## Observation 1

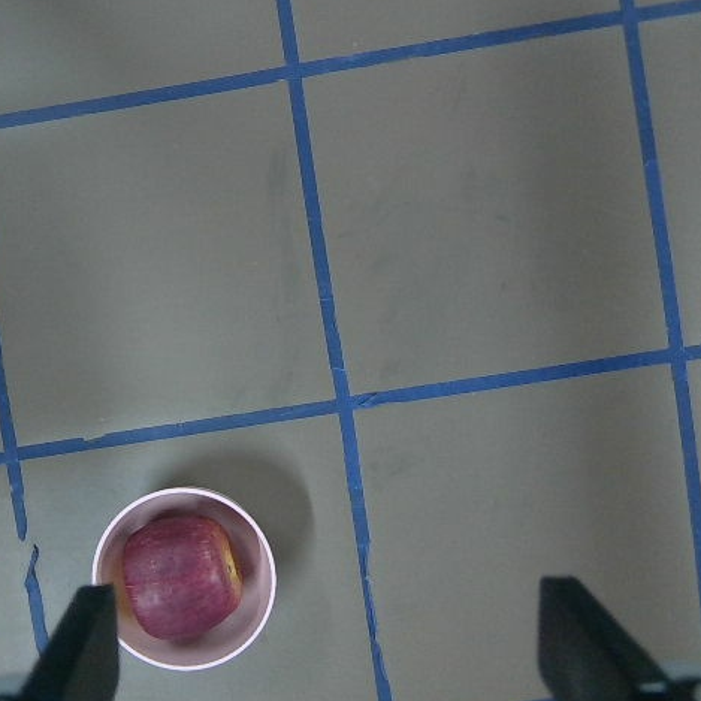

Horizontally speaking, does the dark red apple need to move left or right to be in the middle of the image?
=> right
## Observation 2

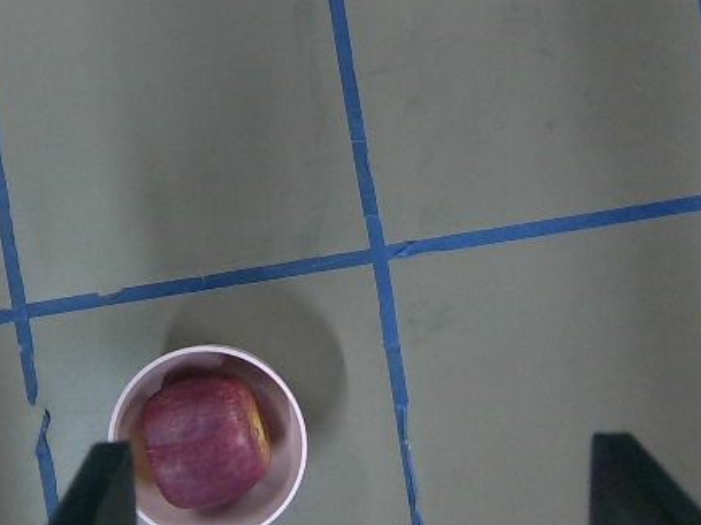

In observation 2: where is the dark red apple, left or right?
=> left
